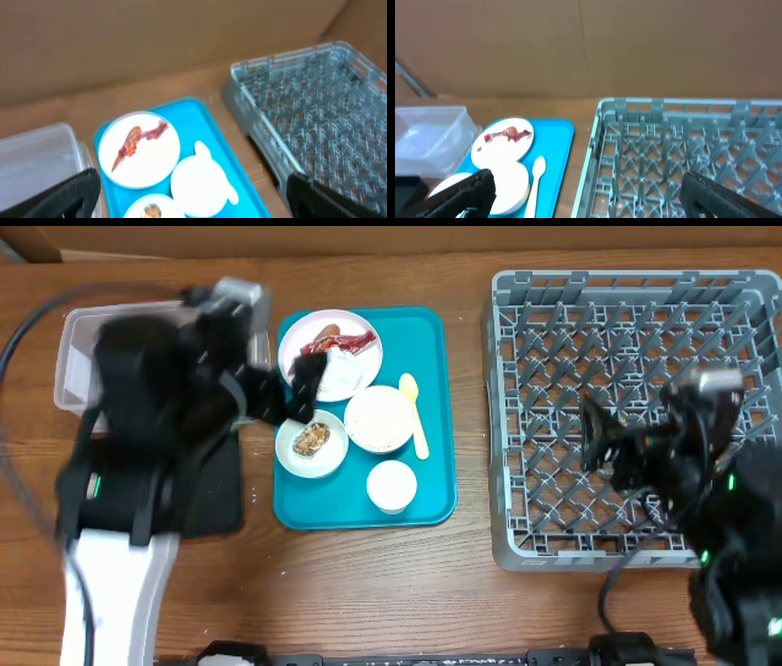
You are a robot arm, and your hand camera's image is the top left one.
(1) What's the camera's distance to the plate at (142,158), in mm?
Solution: 453 mm
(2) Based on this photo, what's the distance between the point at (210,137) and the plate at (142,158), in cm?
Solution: 18.1 cm
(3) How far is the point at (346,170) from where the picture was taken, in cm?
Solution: 50.4 cm
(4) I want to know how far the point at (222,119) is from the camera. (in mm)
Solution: 568 mm
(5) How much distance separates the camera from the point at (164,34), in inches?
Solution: 20.6 in
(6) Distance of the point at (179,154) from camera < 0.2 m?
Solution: No
